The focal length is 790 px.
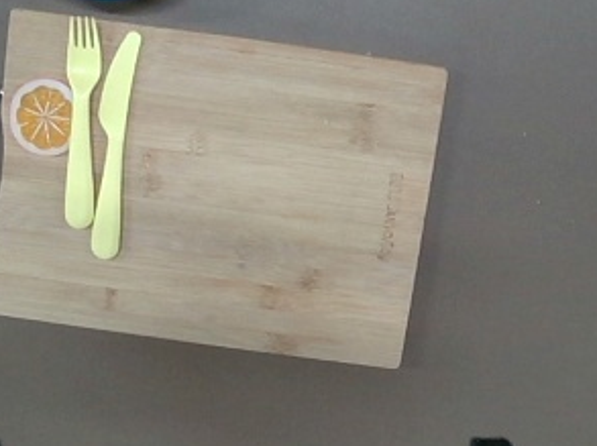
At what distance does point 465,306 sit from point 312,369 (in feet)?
0.429

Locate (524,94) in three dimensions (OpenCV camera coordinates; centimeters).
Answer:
(17.2, -9.9, 59.9)

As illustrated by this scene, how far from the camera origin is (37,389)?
2.100 ft

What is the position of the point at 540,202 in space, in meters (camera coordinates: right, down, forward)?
(0.188, -0.017, 0.616)

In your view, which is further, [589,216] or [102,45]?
[589,216]

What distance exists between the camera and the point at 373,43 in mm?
589

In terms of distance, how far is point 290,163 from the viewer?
0.597 metres

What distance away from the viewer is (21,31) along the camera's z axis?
57.1 centimetres

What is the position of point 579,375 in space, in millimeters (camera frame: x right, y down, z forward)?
(224, 121, 644)

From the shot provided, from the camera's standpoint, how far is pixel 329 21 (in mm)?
585

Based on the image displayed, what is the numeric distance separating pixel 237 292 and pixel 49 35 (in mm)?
239

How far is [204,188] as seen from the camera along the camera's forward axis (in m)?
0.601

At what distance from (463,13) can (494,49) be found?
0.036 m

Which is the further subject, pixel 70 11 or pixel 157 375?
pixel 157 375

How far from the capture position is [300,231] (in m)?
0.608

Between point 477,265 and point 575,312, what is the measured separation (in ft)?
0.287

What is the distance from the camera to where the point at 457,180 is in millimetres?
612

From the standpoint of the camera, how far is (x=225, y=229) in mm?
607

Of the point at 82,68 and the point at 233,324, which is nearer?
the point at 82,68

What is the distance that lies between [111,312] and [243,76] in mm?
210

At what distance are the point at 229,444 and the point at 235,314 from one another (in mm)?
113
